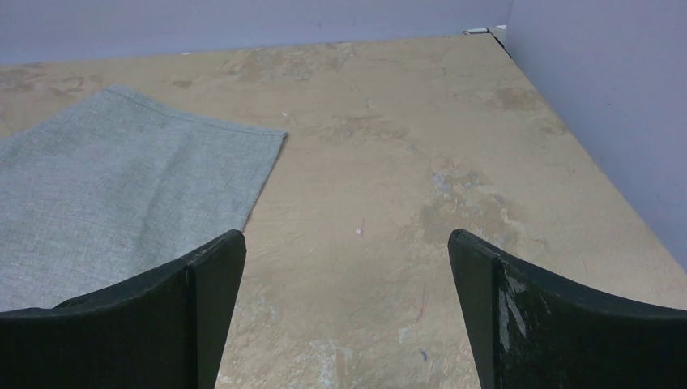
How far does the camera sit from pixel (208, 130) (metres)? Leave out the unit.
0.348
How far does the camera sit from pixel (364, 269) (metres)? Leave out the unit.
0.256
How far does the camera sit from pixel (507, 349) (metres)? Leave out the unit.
0.096
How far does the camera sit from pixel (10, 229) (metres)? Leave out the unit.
0.272
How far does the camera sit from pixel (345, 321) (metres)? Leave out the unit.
0.232
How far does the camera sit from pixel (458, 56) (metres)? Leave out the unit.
0.441
